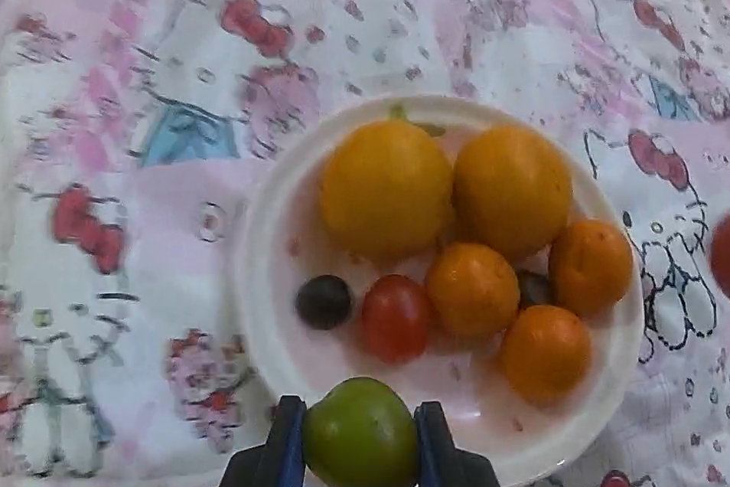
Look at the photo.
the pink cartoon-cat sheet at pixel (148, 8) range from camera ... 246 mm
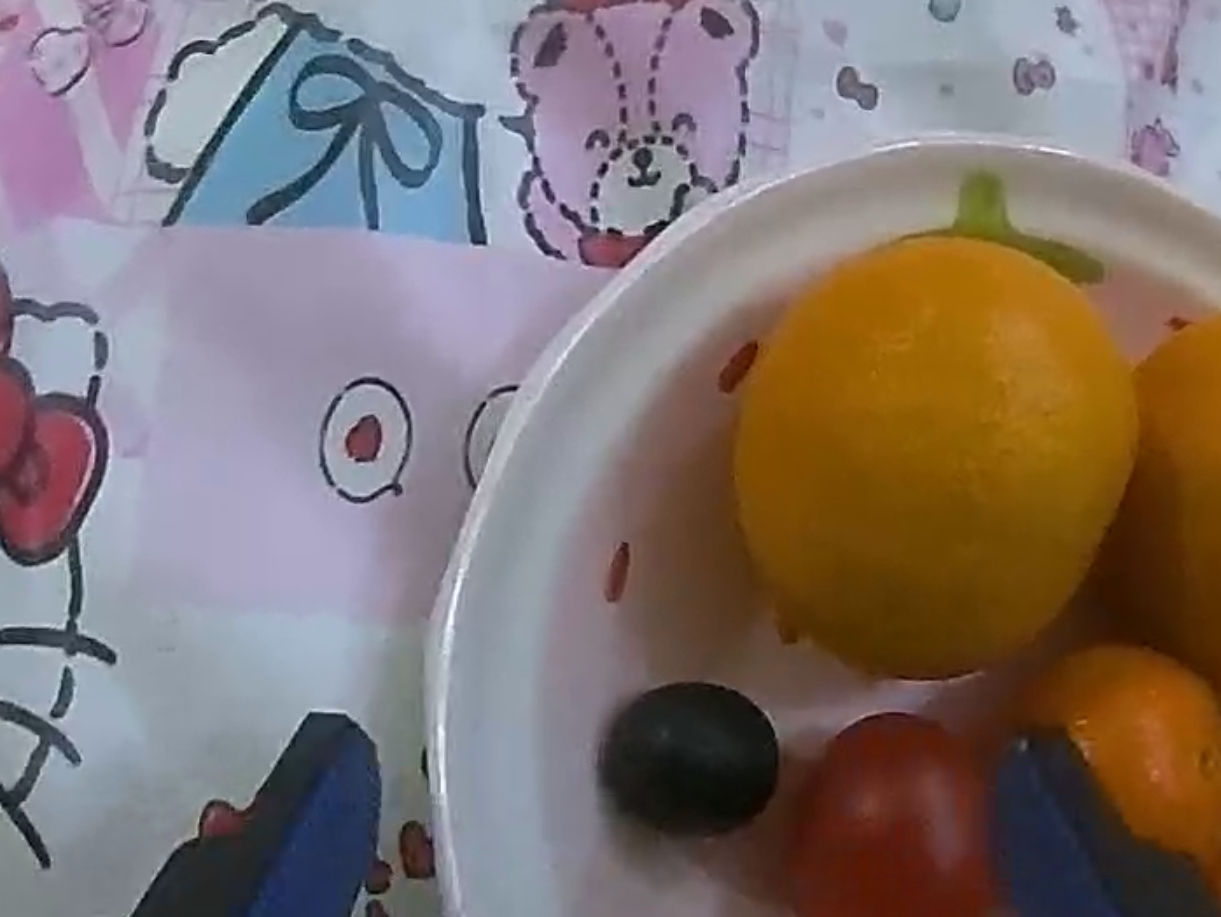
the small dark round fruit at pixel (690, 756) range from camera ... 146 mm
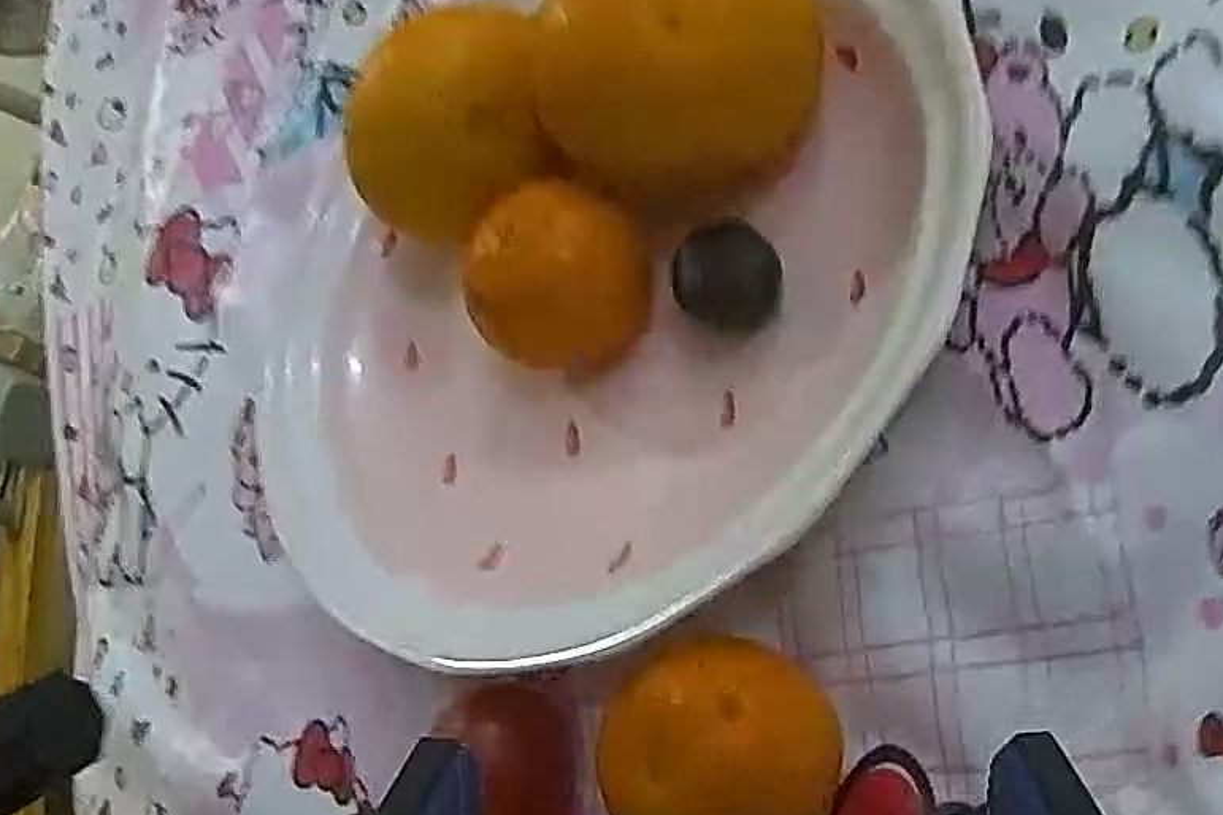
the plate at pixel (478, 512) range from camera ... 226 mm
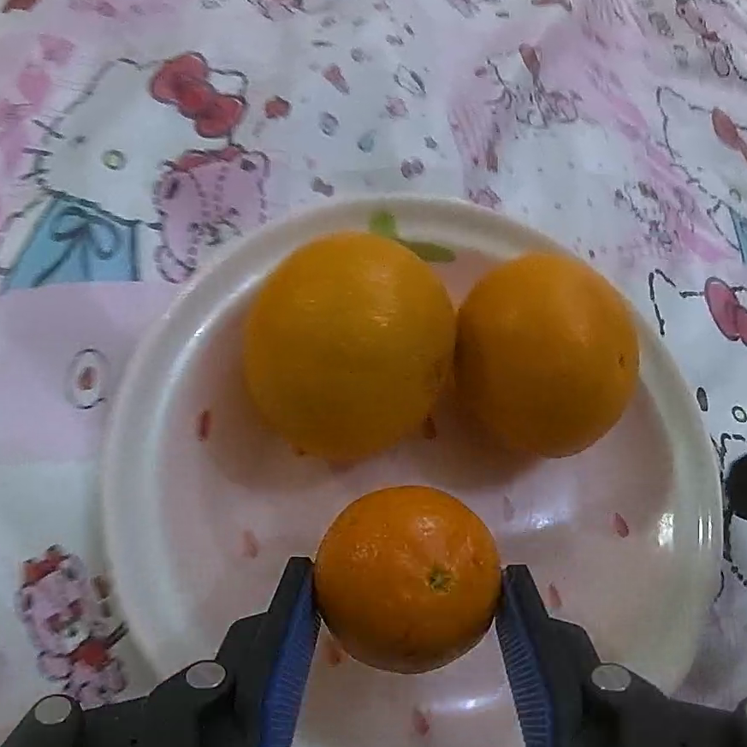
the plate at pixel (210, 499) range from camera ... 145 mm
